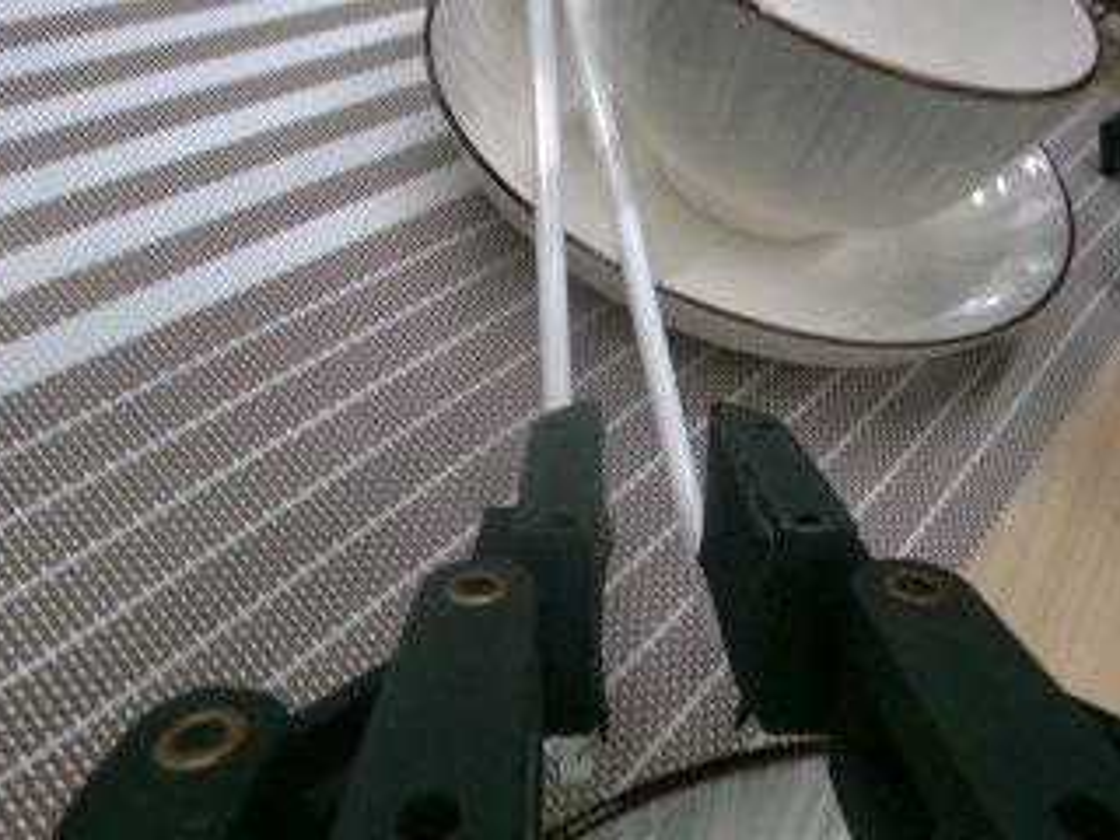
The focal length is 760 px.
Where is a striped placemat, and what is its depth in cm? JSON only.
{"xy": [190, 365], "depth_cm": 15.3}
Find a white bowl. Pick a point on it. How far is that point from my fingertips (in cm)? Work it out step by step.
Where the fingertips would meet: pixel (646, 470), depth ≈ 11.4 cm
White bowl: pixel (831, 113), depth ≈ 14.3 cm
Ahead = object depth − fingertip depth = 14.3 − 11.4 = 2.9 cm
Right of the fingertips ≈ 3.8 cm
Down from the fingertips ≈ -6.5 cm
Distance = √(ahead² + right² + down²) = √(2.9² + 3.8² + (-6.5)²) = 8.1 cm
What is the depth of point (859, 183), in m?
0.156
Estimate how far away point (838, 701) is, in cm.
7.6
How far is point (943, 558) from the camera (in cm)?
16.9
